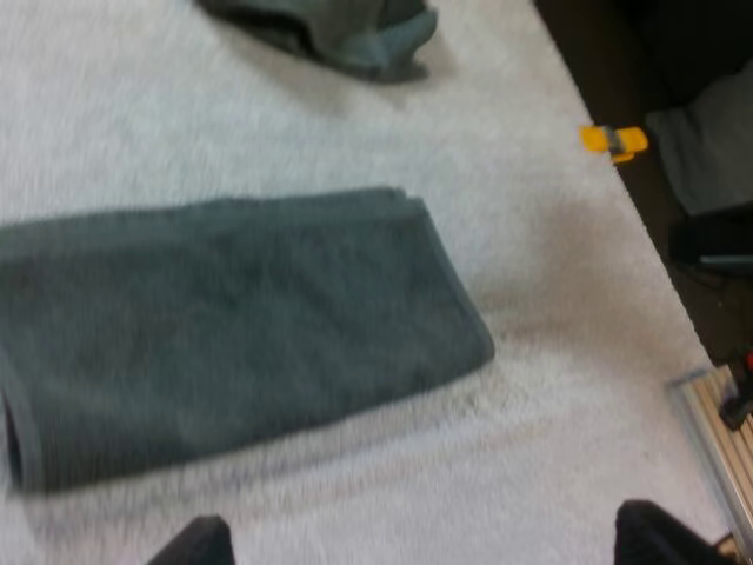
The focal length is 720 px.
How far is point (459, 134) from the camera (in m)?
0.467
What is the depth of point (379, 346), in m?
0.357
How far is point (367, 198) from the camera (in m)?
0.393
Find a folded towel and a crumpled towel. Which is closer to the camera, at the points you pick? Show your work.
Folded towel: at (224, 331), depth ≈ 31.3 cm
Crumpled towel: at (328, 30), depth ≈ 39.3 cm
Comparison: 31.3 < 39.3
Closer to the camera: folded towel
